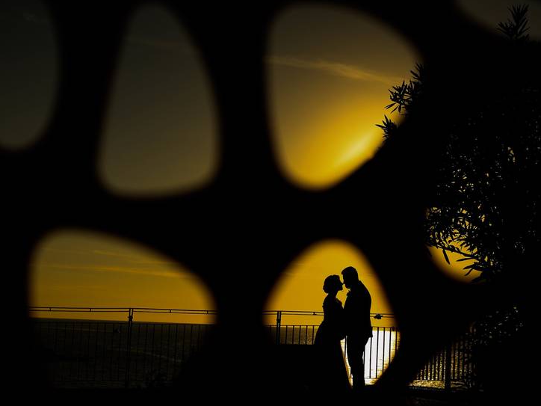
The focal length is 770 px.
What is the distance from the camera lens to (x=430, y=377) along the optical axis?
11.1 metres

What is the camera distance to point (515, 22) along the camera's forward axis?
8.72 meters

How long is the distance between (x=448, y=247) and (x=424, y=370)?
2987 mm

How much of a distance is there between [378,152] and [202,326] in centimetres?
350

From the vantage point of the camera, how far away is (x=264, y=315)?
1088cm

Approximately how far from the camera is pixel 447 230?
8.77 m

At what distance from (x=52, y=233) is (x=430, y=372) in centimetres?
572

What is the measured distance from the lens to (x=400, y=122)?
9707mm

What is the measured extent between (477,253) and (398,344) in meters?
3.55

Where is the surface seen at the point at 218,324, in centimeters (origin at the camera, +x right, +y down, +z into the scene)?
(-73, 172, 1086)

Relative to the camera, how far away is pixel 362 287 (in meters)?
7.66

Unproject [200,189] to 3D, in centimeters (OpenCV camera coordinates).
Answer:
(-110, -21, 1206)

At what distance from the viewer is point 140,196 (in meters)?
11.5

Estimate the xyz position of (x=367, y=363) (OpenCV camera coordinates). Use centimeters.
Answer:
(146, 242, 1164)

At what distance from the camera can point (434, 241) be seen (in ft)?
29.5

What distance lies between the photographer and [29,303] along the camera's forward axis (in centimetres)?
985

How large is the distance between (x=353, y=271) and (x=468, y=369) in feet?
8.73

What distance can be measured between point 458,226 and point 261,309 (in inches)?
141
